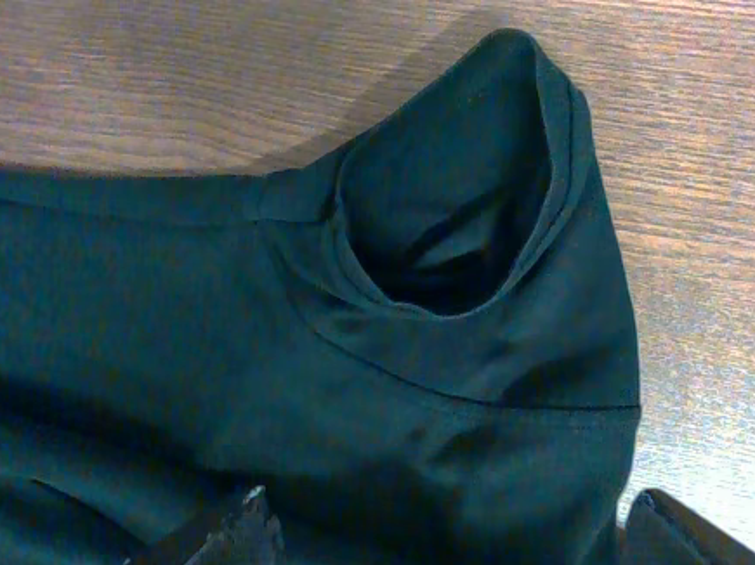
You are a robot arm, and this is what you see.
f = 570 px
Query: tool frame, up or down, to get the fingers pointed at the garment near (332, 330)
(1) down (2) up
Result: (1) down
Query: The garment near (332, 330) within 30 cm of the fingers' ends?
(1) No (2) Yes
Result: (2) Yes
